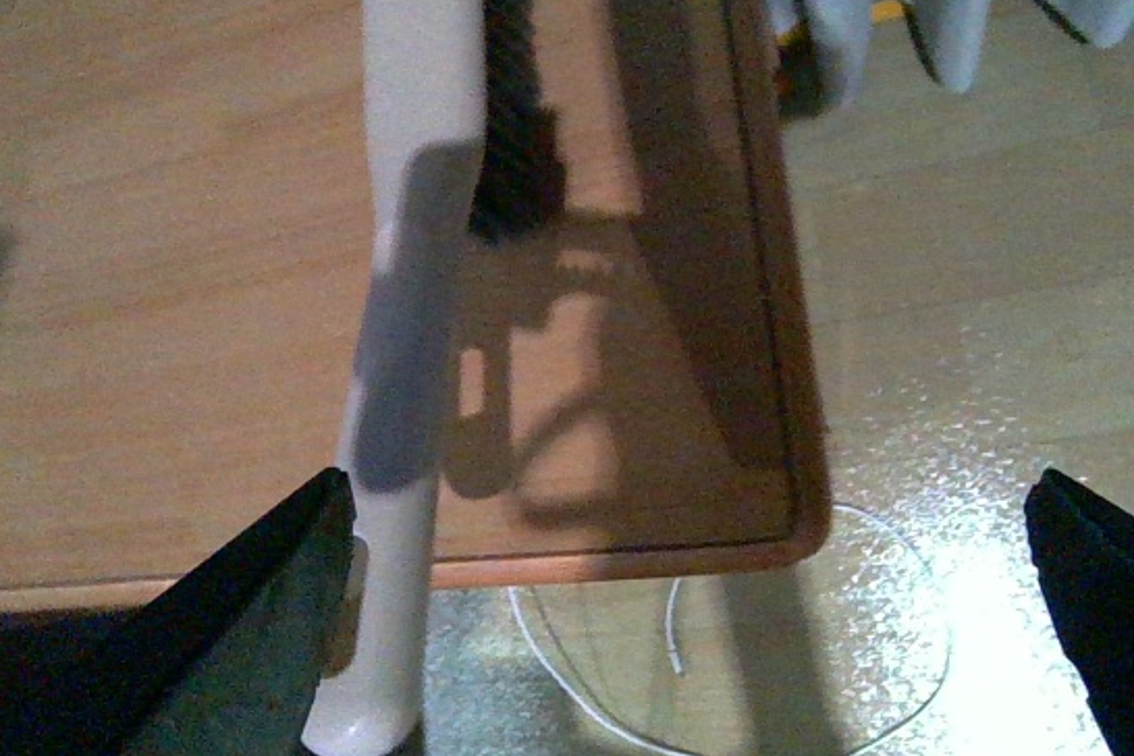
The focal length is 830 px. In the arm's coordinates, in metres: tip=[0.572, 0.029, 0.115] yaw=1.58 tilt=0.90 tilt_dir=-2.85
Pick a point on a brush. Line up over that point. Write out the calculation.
Brush: at (418, 221)
Where the gripper would land: (812, 559)
Gap right in the picture ~ -0.087 m
Gap up in the picture ~ 0.080 m
Picture right, in the arm's axes = (cos(yaw), sin(yaw)) = (cos(1.58), sin(1.58)) = (-0.009, 1.000)
Picture up, in the arm's axes = (-sin(yaw), cos(yaw)) = (-1.000, -0.009)
Move = gap right * picture right + gap up * picture up = -0.087 * (-0.009, 1.000) + 0.080 * (-1.000, -0.009) = (-0.079, -0.088) m
Goal = tip + move = (0.572, 0.029) + (-0.079, -0.088) = (0.493, -0.059) m
Distance to move = sqrt((-0.079)**2 + (-0.088)**2) = 0.118 m
Lined up before the move (within 0.02 m)? 0.118 >= 0.02, so no
